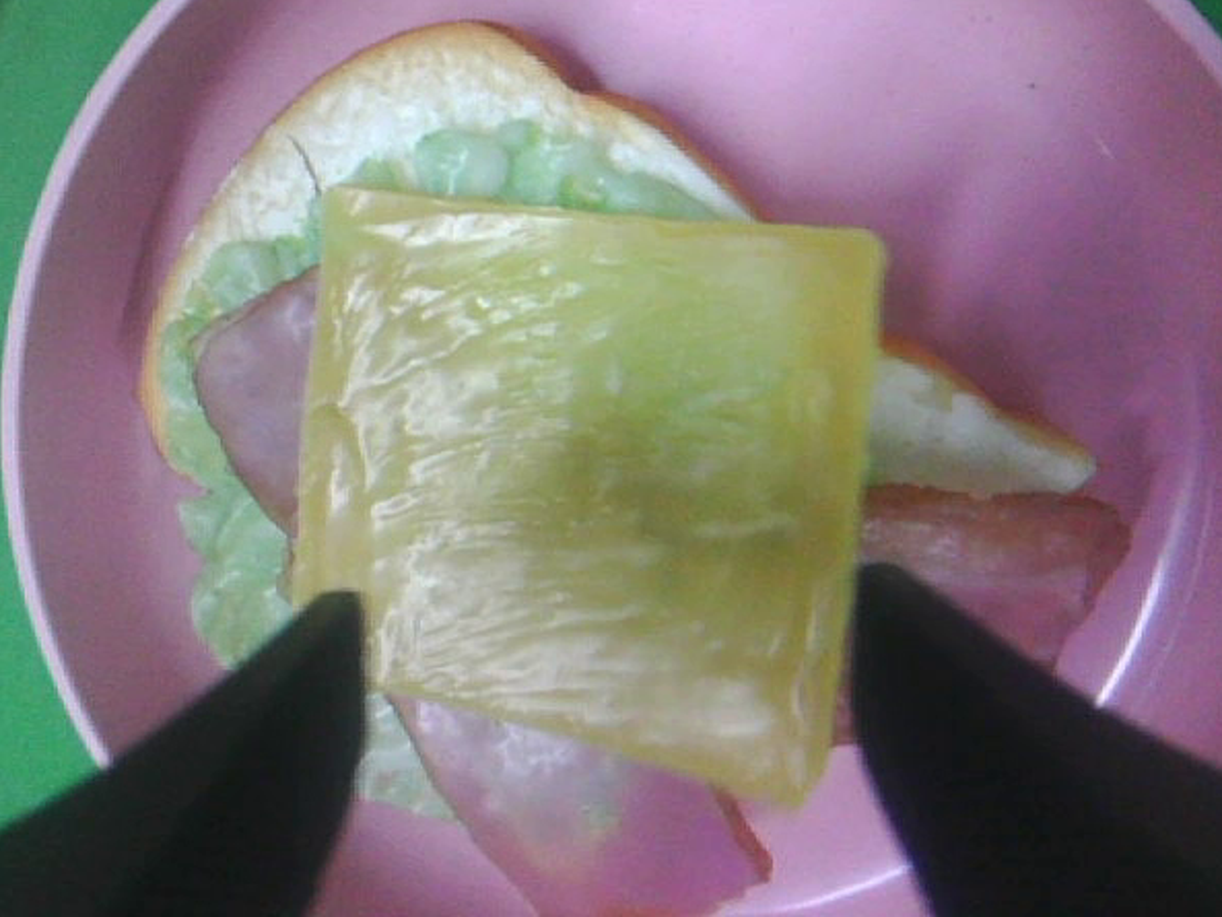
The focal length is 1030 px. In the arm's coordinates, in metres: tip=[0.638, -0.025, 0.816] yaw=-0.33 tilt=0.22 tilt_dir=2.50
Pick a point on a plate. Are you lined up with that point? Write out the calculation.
Plate: at (1008, 102)
Spot straight below the gripper: (625, 551)
Error right in the image ~ 0.052 m
Error up in the image ~ 0.060 m
Image right, in the arm's axes = (cos(yaw), sin(yaw)) = (cos(-0.33), sin(-0.33)) = (0.946, -0.324)
Image up, in the arm's axes = (-sin(yaw), cos(yaw)) = (0.324, 0.946)
Move = error right * image right + error up * image up = 0.052 * (0.946, -0.324) + 0.060 * (0.324, 0.946) = (0.069, 0.040) m
New position = tip + move = (0.638, -0.025) + (0.069, 0.040) = (0.707, 0.015) m
Length of the move = sqrt(0.069**2 + 0.040**2) = 0.080 m
Lined up (within 0.02 m)? 0.080 >= 0.02, so no
